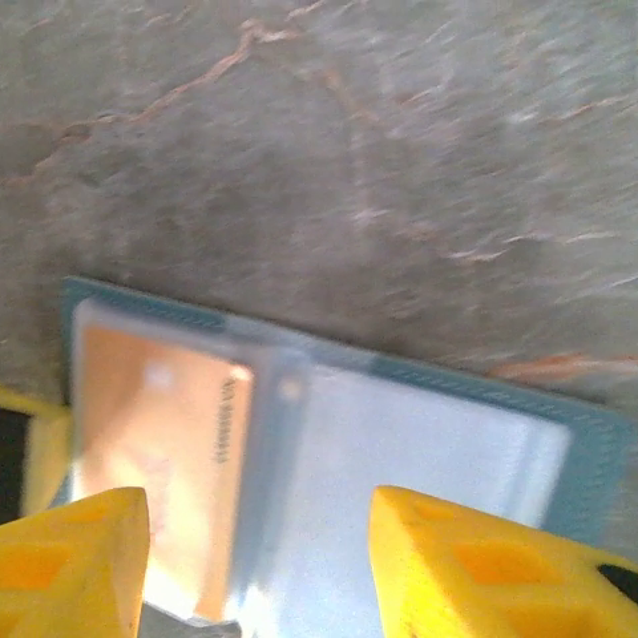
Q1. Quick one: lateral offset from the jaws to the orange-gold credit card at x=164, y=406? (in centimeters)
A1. Left 2.6 cm

